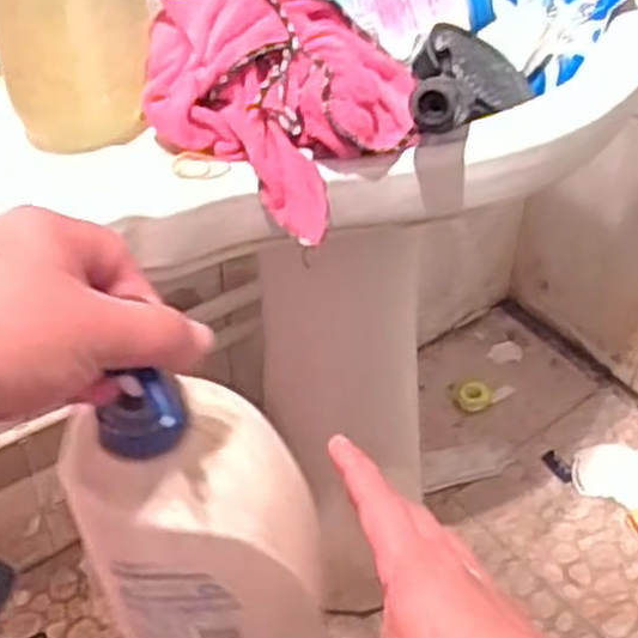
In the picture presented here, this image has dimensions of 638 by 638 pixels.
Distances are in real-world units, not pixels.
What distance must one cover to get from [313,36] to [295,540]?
0.859 feet

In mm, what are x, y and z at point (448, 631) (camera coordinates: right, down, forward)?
(50, 121, 363)

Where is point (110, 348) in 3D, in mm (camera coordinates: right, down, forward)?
(-64, 9, 298)

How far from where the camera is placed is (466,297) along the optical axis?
4.707 feet

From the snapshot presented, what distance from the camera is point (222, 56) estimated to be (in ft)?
1.600

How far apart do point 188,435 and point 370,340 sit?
47.5cm

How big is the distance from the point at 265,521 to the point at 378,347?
46.3cm

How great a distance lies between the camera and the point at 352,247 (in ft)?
2.636

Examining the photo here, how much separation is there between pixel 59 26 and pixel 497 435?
95.0 centimetres

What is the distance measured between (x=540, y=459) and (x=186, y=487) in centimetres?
95.7

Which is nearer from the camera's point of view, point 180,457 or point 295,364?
point 180,457

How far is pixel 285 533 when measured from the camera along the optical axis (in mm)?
419

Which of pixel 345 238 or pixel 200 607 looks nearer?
pixel 200 607

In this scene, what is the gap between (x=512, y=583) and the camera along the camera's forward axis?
1.121m

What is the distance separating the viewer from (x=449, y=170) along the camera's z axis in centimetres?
52.4

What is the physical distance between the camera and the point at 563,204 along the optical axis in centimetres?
131.6

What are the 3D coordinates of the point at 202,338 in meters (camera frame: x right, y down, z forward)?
(-0.041, 0.007, 0.340)

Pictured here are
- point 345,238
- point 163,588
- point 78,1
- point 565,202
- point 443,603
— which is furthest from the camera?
point 565,202

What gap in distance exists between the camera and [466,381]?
1342 mm

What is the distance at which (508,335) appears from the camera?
56.76 inches

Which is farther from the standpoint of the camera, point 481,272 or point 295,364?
point 481,272

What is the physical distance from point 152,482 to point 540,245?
109.7 centimetres

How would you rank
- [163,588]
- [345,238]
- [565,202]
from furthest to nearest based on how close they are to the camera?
[565,202] → [345,238] → [163,588]
